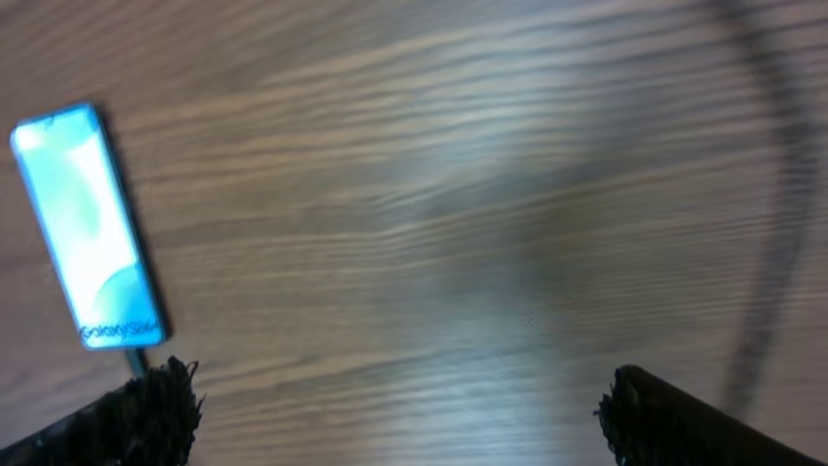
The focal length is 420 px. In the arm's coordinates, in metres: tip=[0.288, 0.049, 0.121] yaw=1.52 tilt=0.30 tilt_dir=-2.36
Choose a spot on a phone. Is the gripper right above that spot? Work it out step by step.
Phone: pixel (65, 155)
Going straight down, the gripper lands at: (468, 243)
Offset right in the image ~ -0.252 m
Offset up in the image ~ 0.041 m
Image right, in the arm's axes = (cos(yaw), sin(yaw)) = (cos(1.52), sin(1.52)) = (0.051, 0.999)
Image up, in the arm's axes = (-sin(yaw), cos(yaw)) = (-0.999, 0.051)
Move = offset right * image right + offset up * image up = -0.252 * (0.051, 0.999) + 0.041 * (-0.999, 0.051) = (-0.054, -0.250) m
Target = tip + move = (0.288, 0.049) + (-0.054, -0.250) = (0.234, -0.201) m
Distance to move = sqrt((-0.054)**2 + (-0.250)**2) = 0.256 m
Lined up (within 0.02 m)? 0.256 >= 0.02, so no
